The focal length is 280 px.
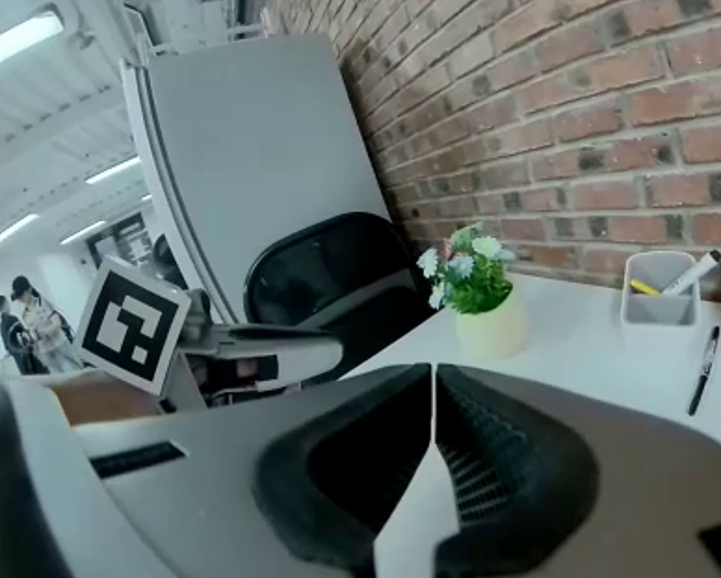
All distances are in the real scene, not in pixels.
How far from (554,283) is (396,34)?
0.67 metres

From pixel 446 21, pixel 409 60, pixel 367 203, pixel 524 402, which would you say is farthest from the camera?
pixel 367 203

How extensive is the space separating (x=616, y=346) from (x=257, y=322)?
0.69 m

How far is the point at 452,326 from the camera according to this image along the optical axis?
513 mm

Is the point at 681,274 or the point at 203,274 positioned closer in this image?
the point at 681,274

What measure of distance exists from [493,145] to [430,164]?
0.21 meters

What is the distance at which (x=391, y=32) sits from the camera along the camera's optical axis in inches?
19.75

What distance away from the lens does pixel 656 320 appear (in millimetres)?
233

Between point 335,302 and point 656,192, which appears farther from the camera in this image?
point 335,302

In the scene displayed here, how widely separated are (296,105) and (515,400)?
784 millimetres

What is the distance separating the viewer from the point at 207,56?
53.2 centimetres

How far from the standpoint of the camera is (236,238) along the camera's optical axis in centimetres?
65.5

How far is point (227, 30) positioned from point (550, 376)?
68.05 inches

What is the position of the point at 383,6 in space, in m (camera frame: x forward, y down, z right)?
(0.472, -0.665, 0.010)

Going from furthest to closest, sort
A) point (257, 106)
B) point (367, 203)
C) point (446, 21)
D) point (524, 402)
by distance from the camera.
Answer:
point (367, 203)
point (257, 106)
point (446, 21)
point (524, 402)

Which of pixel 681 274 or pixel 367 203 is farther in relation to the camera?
pixel 367 203

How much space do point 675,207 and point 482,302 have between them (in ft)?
1.02

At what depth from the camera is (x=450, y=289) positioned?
36.3 cm

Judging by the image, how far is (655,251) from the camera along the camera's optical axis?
0.24m

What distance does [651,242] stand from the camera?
0.27m

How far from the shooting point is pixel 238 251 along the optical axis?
0.66 m

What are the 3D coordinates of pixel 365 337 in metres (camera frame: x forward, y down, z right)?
(0.767, 0.128, 0.010)

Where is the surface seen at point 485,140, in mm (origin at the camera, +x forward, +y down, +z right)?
(448, -283, 232)
